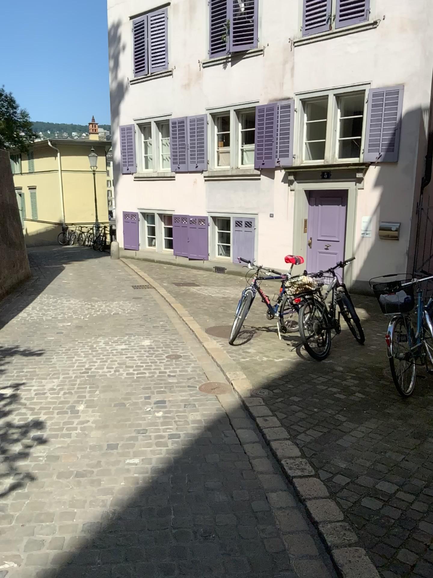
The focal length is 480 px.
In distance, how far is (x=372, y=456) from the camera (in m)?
3.04

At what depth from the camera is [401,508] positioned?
2492 mm

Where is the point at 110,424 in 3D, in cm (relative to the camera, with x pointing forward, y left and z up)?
(349, 77, -99)

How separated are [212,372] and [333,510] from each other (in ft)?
7.32

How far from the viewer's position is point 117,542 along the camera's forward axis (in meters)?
2.23

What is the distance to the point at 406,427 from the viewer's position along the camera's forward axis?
11.4 ft

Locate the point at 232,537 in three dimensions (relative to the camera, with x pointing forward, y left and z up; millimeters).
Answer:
(2285, -70, -1183)

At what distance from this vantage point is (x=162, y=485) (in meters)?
2.72

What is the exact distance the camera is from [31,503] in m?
2.51

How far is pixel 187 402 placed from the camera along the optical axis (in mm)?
3906

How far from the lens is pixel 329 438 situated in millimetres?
3273

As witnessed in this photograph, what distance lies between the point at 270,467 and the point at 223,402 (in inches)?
40.7

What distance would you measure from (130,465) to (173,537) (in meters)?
0.73

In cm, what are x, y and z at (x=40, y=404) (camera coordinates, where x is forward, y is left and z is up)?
(381, 140, -92)

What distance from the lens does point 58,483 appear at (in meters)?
2.71
